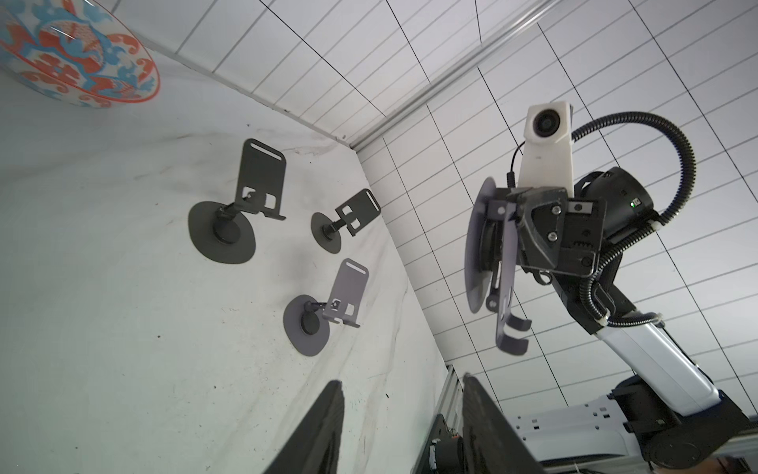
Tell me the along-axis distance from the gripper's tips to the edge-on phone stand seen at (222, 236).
9.3 in

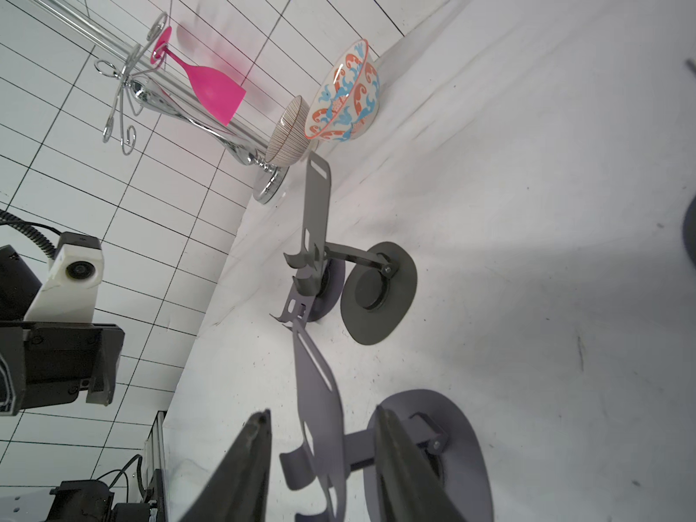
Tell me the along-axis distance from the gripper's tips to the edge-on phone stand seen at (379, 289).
5.7 in

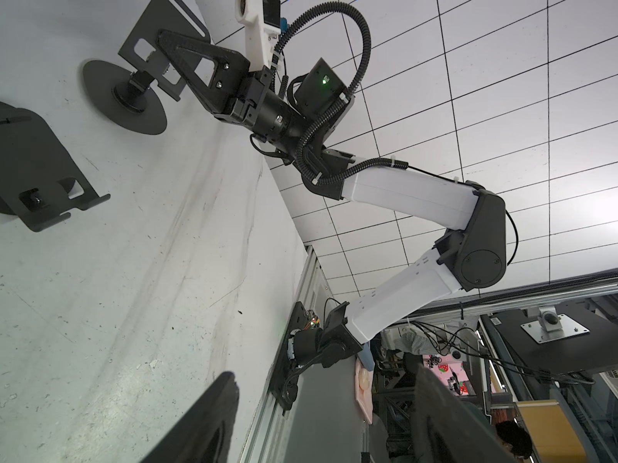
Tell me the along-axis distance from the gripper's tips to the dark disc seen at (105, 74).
10.9 in

